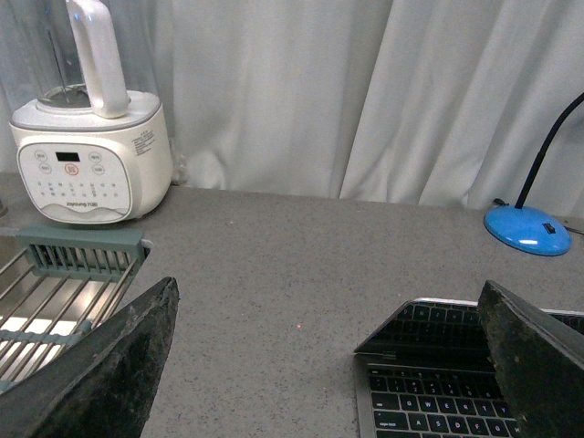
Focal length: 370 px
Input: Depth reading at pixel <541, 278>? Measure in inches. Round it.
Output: Around 22 in
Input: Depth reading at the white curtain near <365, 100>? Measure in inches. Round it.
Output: Around 24 in
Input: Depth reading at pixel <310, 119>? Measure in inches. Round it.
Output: Around 25 in
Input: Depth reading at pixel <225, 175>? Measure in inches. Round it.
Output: Around 29 in
